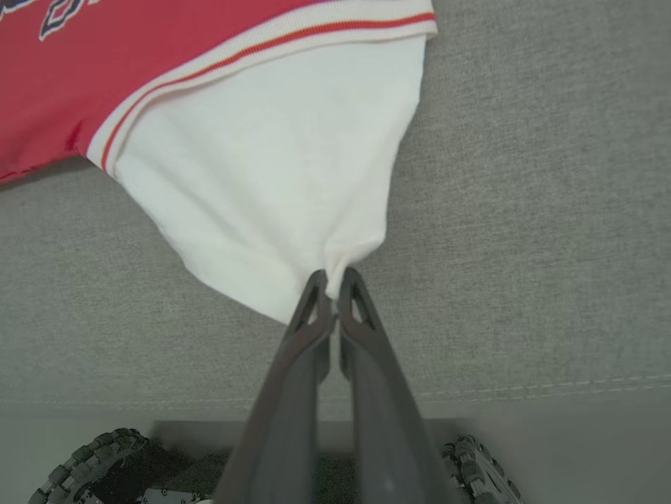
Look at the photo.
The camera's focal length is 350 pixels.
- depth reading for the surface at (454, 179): 0.136 m
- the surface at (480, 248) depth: 0.135 m
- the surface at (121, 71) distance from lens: 0.152 m
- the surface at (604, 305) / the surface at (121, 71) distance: 0.224 m
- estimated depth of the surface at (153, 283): 0.163 m
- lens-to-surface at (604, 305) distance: 0.129 m
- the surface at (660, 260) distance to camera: 0.124 m
